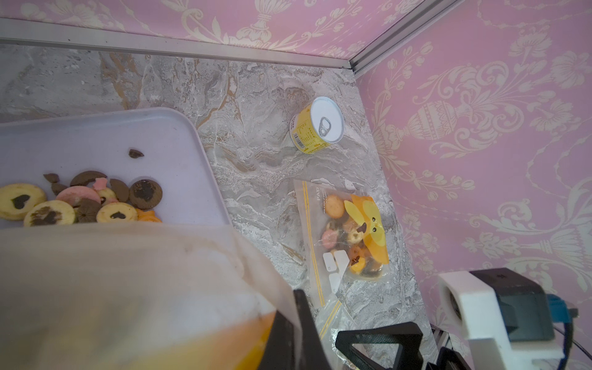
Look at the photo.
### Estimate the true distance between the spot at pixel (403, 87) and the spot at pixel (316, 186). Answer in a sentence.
A string stretched from the spot at pixel (403, 87) to the spot at pixel (316, 186) would measure 13.7 inches.

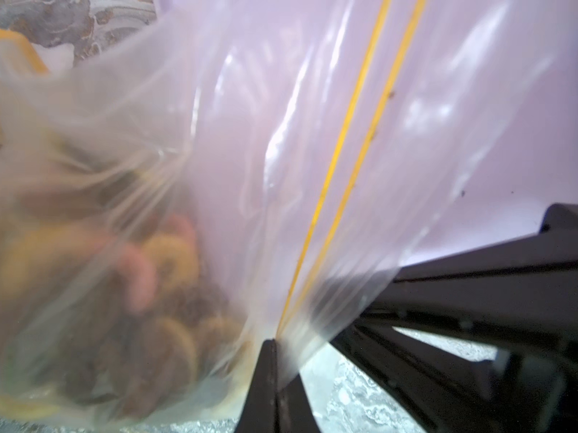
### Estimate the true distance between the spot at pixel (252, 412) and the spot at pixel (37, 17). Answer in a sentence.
A string stretched from the spot at pixel (252, 412) to the spot at pixel (37, 17) would measure 7.8 inches.

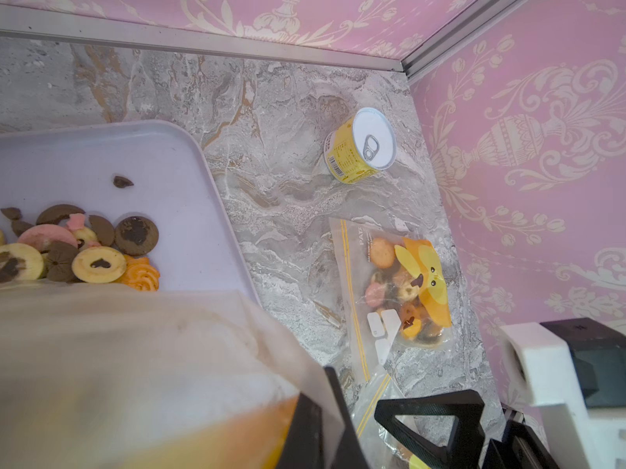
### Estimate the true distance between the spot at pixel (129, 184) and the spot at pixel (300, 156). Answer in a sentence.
A string stretched from the spot at pixel (129, 184) to the spot at pixel (300, 156) would measure 7.2 inches.

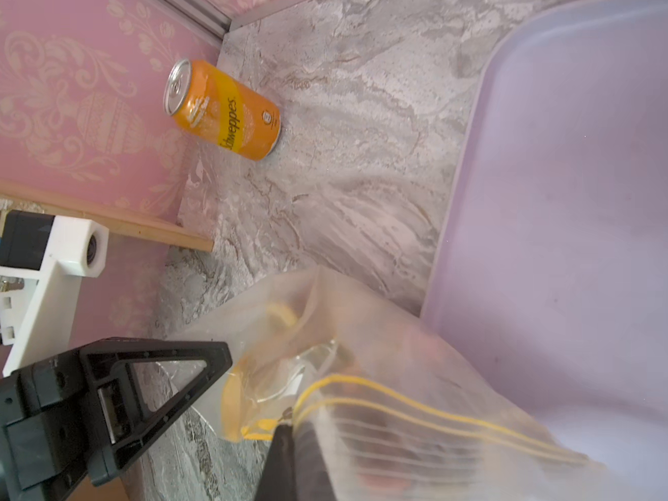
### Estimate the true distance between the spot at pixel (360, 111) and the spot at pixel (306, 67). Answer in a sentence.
A string stretched from the spot at pixel (360, 111) to the spot at pixel (306, 67) would measure 4.1 inches.

